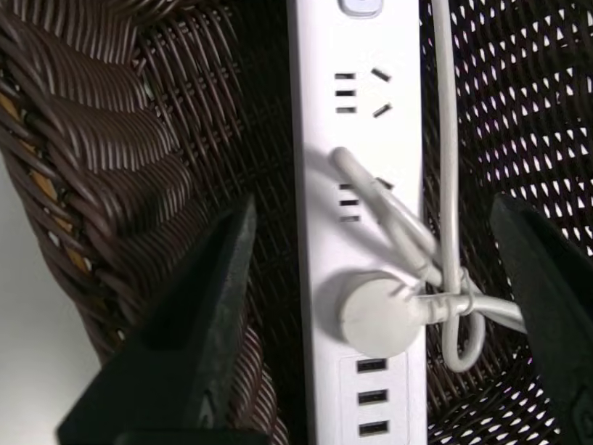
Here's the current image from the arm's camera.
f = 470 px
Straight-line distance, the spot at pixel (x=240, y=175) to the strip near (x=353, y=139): 0.063 meters.
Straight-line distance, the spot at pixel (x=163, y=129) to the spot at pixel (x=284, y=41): 0.070 meters.
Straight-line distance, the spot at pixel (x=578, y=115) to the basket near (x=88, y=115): 0.179 meters.
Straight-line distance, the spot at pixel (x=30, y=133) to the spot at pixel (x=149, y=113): 0.093 meters.
